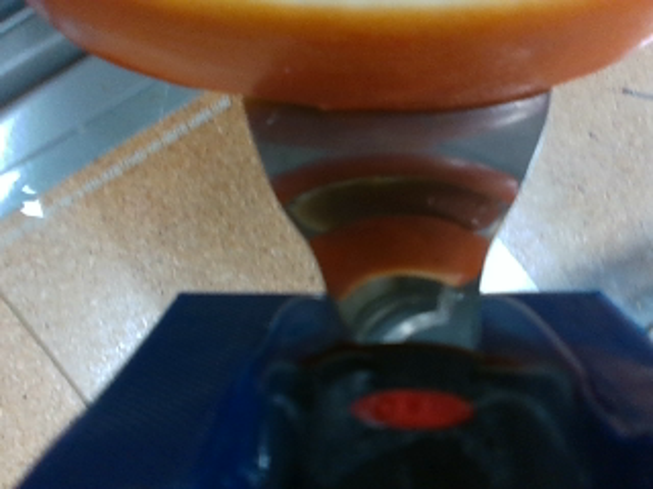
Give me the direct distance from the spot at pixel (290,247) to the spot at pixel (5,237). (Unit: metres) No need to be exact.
approx. 0.11m

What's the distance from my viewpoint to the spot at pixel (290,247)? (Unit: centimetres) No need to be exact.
approx. 24cm

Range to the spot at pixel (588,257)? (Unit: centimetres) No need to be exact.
approx. 25cm

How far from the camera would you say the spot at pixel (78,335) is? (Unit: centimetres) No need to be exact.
approx. 24cm

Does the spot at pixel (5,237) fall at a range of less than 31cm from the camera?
yes

